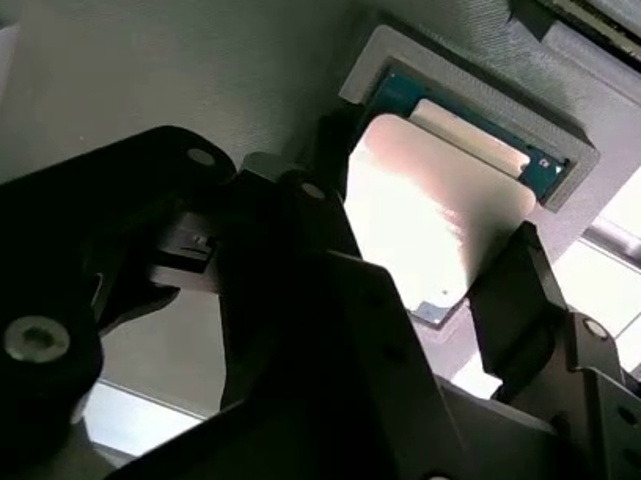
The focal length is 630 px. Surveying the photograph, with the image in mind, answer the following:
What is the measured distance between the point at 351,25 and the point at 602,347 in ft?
0.275

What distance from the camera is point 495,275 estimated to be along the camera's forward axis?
148mm

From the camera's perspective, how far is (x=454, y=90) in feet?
0.423

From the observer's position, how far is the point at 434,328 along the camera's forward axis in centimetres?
16.3

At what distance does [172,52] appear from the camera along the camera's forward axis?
5.51 inches

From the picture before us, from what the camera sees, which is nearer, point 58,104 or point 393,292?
point 393,292

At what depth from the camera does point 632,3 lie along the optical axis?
4.13 inches

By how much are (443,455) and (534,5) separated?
95 mm

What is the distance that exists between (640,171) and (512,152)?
0.041 meters

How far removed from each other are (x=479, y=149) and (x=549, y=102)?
2.0 centimetres

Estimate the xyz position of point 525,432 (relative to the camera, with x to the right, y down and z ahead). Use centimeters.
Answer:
(3.0, 2.8, 9.0)

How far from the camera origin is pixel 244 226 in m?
0.111

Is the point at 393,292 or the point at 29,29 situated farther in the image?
the point at 29,29

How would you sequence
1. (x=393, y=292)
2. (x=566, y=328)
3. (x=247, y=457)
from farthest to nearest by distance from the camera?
(x=566, y=328)
(x=393, y=292)
(x=247, y=457)

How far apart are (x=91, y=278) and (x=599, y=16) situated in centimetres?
9.6

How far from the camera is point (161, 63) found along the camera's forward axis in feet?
0.465

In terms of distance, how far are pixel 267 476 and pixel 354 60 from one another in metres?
0.088

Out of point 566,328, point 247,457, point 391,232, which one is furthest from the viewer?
point 391,232

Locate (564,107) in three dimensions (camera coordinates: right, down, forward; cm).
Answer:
(5.6, -3.1, 13.9)

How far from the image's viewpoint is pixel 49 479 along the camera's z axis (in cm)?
6.5

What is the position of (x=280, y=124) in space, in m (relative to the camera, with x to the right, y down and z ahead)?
(-0.009, -0.027, 0.148)

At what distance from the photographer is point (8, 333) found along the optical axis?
2.71 inches

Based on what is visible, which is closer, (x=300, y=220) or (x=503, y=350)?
(x=300, y=220)
